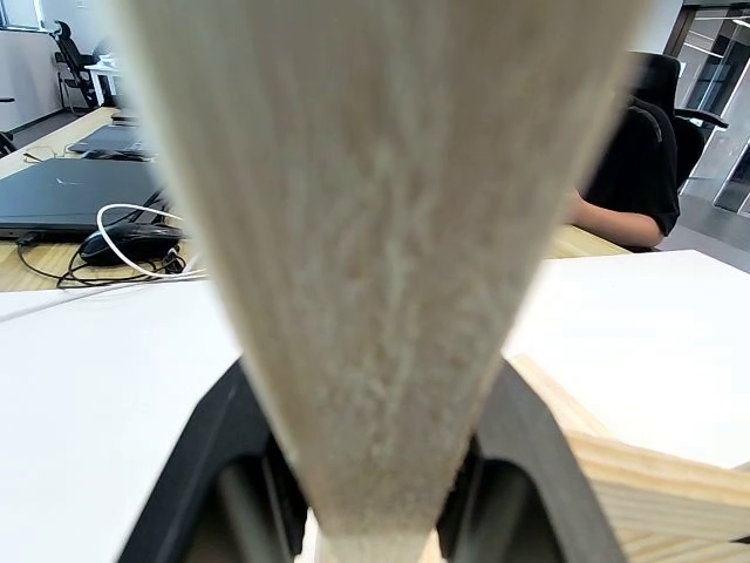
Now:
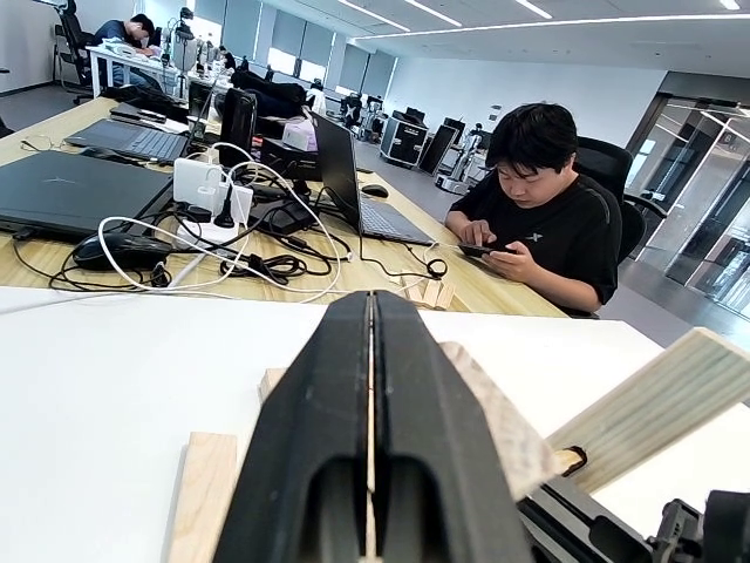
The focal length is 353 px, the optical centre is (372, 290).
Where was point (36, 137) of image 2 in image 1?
[38, 148]
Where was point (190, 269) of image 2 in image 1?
[204, 252]
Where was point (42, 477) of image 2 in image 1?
[52, 495]
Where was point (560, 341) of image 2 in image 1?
[628, 280]
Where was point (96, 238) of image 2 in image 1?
[98, 231]
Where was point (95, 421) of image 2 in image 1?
[110, 423]
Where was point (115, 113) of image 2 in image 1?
[117, 118]
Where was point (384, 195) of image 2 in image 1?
hidden
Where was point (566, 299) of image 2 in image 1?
[623, 235]
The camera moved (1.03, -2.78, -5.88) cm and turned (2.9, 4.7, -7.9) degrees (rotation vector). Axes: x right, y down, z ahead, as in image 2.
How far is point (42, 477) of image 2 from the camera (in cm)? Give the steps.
In image 1: (52, 495)
Lens distortion: small
Corrected for the turn = (52, 495) rotated by (-2.9, -4.7, 7.9) degrees = (-47, 485)
Disparity in x = -47 - 42 = -89 px
Pixels from centre = -47 - 372 = -419 px
Depth = (focal length * move right - pixels from centre * move ahead) / disparity = (353 * 1.03 - (-419) * (-5.88)) / (-89) = (363.59 - 2463.72) / (-89) = -2100.13 / (-89) = 23.6 cm
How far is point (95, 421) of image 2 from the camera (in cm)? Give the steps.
In image 1: (110, 423)
Lens distortion: small
Corrected for the turn = (110, 423) rotated by (-2.9, -4.7, 7.9) degrees = (37, 411)
Disparity in x = 37 - 95 = -58 px
Pixels from centre = 37 - 372 = -335 px
Depth = (focal length * move right - pixels from centre * move ahead) / disparity = (353 * 1.03 - (-335) * (-5.88)) / (-58) = (363.59 - 1969.8) / (-58) = -1606.21 / (-58) = 27.7 cm
